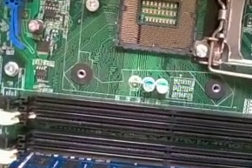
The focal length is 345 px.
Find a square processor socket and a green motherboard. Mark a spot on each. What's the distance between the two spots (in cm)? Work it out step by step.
Square processor socket: at (160, 8), depth ≈ 18.5 cm
Green motherboard: at (85, 42), depth ≈ 18.9 cm
Offset across the image ≈ 4.4 cm
Depth offset = 18.9 - 18.5 = 0.4 cm
Total distance = sqrt(offset across the image^2 + depth offset^2) = sqrt(4.4^2 + 0.4^2) = 4.4 cm
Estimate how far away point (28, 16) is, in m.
0.19
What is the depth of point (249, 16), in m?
0.19
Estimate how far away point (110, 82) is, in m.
0.19
